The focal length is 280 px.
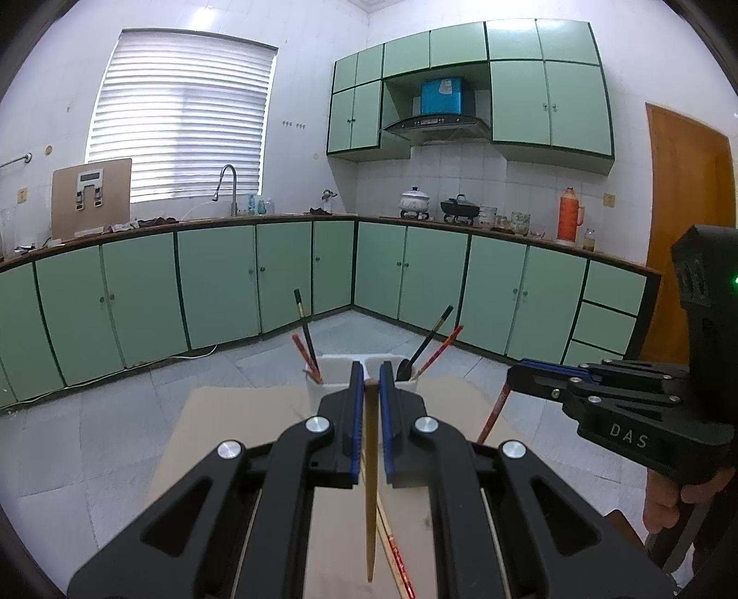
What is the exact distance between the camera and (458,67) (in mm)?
1397

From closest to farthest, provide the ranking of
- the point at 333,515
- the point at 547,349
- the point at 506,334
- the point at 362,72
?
1. the point at 333,515
2. the point at 547,349
3. the point at 506,334
4. the point at 362,72

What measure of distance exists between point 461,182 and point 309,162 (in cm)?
132.6

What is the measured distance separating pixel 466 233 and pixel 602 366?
1606 millimetres

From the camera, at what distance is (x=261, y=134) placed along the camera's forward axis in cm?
185.9

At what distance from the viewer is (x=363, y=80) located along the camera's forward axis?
6.256 ft

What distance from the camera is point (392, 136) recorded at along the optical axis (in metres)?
2.042

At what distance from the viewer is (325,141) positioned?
233.6cm

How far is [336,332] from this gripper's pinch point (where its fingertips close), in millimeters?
1834

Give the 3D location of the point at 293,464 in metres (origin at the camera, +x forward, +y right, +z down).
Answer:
(0.065, -0.021, 0.043)

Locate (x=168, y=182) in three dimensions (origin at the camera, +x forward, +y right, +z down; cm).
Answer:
(144.2, -138.0, -82.2)

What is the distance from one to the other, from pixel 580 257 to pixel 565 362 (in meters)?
0.605

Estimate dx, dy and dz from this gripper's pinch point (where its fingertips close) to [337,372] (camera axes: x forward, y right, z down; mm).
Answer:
(262, -47, 63)

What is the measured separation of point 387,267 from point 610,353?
63.68 inches

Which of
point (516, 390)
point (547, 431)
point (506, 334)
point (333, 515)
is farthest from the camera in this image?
point (506, 334)

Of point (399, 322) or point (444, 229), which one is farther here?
point (399, 322)

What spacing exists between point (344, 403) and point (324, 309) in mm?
2085

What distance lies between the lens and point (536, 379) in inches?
5.35

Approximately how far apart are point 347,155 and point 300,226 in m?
1.062

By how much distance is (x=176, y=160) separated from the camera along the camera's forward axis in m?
1.429

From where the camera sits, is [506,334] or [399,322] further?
[399,322]

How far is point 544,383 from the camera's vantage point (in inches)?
5.16

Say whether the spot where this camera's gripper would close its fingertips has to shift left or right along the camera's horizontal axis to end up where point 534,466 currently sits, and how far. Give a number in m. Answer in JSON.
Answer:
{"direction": "right", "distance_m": 0.044}

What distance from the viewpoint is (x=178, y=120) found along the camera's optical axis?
1.324 m

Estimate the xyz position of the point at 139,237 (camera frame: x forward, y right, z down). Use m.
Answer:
(1.023, -1.138, -0.323)

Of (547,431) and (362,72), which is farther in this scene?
(362,72)

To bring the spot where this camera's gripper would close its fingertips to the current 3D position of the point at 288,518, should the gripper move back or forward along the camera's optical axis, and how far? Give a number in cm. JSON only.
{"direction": "back", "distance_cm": 8.3}
